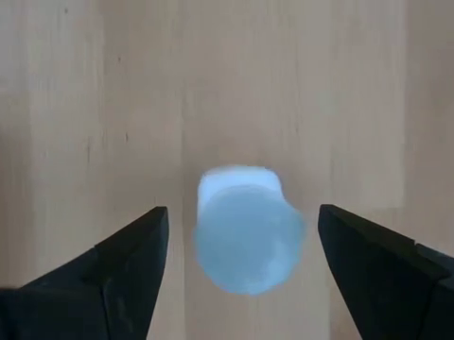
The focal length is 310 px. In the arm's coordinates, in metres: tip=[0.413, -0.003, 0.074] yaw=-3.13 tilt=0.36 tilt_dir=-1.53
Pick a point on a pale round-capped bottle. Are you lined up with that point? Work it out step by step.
Pale round-capped bottle: at (248, 231)
Going straight down, the gripper lands at: (249, 221)
Offset right in the picture ≈ 0.000 m
Offset up in the picture ≈ -0.004 m
Picture right, in the arm's axes = (cos(yaw), sin(yaw)) = (cos(-3.13), sin(-3.13)) = (-1.000, -0.012)
Picture up, in the arm's axes = (-sin(yaw), cos(yaw)) = (0.012, -1.000)
Move = offset right × picture right + offset up × picture up = 0.000 × (-1.000, -0.012) + (-0.004) × (0.012, -1.000) = (0.000, 0.004) m
Target = tip + move = (0.413, -0.003) + (0.000, 0.004) = (0.413, 0.001) m
Length of the move = √(0.000² + 0.004²) = 0.004 m
Lined up (within 0.02 m)? 0.004 < 0.02, so yes
